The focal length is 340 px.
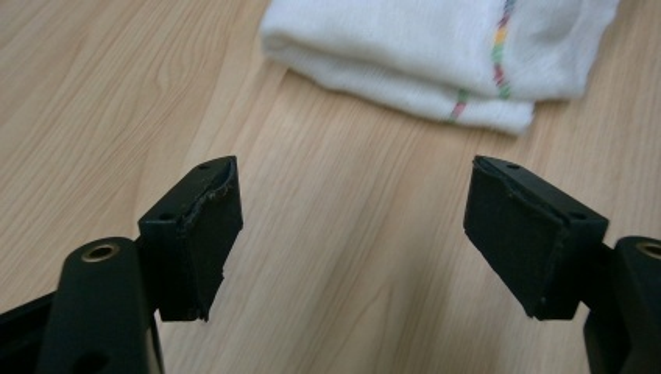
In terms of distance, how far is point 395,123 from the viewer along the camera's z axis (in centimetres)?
15.8

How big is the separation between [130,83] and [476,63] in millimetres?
184

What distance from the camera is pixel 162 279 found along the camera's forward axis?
0.072m

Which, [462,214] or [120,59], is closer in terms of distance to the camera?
[462,214]

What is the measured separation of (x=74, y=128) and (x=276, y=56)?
0.123 m

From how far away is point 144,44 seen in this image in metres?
0.205

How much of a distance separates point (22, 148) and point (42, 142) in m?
0.012

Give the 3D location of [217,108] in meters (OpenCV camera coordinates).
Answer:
(-0.059, -0.041, 0.177)

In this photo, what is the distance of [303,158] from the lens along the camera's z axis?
0.517 ft

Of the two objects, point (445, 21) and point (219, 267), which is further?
point (445, 21)

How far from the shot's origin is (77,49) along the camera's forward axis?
21.2 cm

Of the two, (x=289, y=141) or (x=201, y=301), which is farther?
(x=289, y=141)

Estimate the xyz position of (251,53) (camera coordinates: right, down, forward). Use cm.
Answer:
(-4.4, -7.5, 18.9)

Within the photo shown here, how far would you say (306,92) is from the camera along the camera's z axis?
172mm

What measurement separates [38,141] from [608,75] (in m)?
0.291

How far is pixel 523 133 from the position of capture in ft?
0.473

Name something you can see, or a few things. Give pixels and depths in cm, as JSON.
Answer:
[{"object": "cloth", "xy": [435, 53], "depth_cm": 14.1}]

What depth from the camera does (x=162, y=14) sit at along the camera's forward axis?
0.214m
